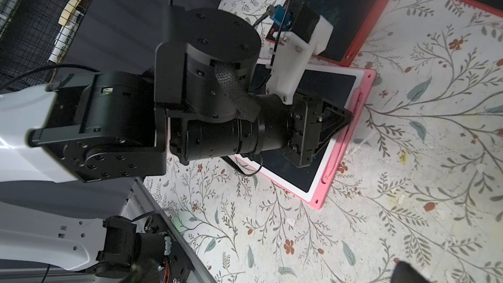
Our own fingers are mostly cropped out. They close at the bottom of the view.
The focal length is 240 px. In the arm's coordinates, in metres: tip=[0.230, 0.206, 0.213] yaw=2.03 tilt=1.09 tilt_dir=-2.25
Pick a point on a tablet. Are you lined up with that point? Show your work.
Tablet: at (334, 165)
Going straight down, the gripper lands at: (406, 273)
Error right in the image ≈ -0.060 m
Error up in the image ≈ 0.116 m
Image right, in the arm's axes = (cos(yaw), sin(yaw)) = (cos(2.03), sin(2.03)) = (-0.443, 0.896)
Image up, in the arm's axes = (-sin(yaw), cos(yaw)) = (-0.896, -0.443)
Move = error right * image right + error up * image up = -0.060 * (-0.443, 0.896) + 0.116 * (-0.896, -0.443) = (-0.077, -0.105) m
Target = tip + move = (0.230, 0.206) + (-0.077, -0.105) = (0.153, 0.101) m
Distance to move = sqrt((-0.077)^2 + (-0.105)^2) = 0.130 m
Lined up (within 0.02 m)? 0.130 >= 0.02, so no
